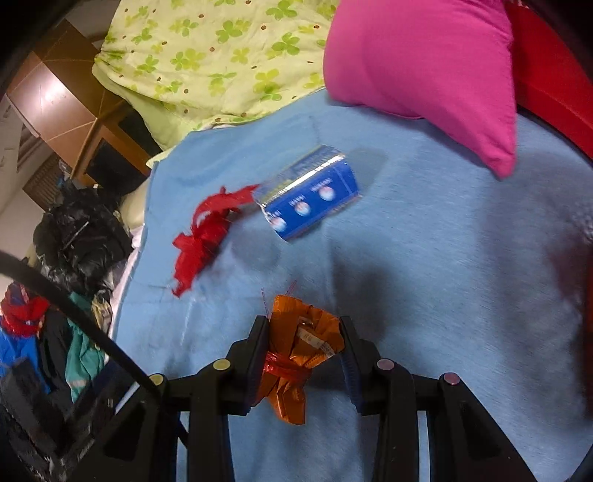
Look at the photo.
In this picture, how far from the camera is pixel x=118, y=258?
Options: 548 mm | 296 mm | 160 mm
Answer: 548 mm
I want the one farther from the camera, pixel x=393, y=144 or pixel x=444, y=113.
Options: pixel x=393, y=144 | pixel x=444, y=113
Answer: pixel x=393, y=144
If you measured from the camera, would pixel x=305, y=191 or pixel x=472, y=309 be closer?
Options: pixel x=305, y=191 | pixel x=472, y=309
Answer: pixel x=472, y=309
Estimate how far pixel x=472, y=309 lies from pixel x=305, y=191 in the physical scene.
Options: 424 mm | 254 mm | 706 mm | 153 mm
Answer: 153 mm
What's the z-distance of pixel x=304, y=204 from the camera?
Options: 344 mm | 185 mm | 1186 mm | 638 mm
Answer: 185 mm
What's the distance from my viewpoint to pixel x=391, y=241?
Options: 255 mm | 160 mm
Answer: 160 mm
